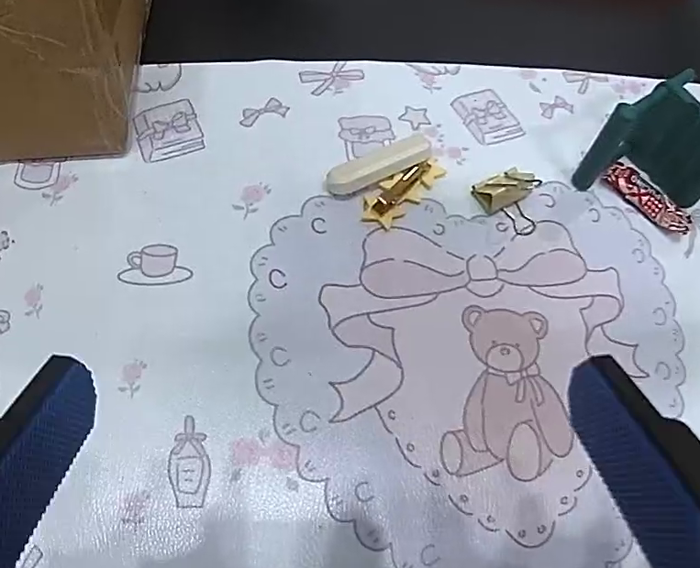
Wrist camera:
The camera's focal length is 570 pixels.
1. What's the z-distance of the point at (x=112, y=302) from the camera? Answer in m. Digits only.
0.247
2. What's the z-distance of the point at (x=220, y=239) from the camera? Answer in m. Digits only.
0.269
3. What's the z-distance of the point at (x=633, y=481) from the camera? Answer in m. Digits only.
0.087
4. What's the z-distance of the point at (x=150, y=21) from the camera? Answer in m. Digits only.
0.338
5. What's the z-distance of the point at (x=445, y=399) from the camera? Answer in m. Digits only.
0.246
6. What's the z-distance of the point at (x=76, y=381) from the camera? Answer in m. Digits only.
0.104
